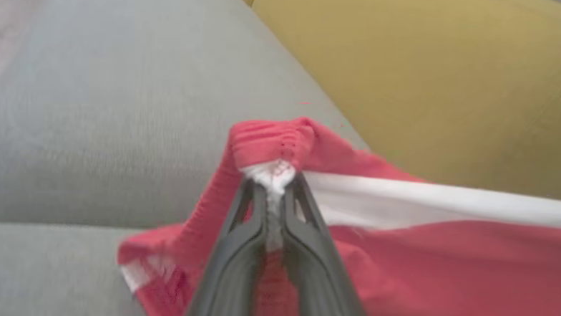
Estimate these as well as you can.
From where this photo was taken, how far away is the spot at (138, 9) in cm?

62.3 centimetres or so.

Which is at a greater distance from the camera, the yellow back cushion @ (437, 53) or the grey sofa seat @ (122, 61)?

The yellow back cushion is the more distant one.

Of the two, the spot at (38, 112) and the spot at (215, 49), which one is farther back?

The spot at (215, 49) is the more distant one.

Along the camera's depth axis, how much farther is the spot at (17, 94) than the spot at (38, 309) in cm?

17.6 centimetres.

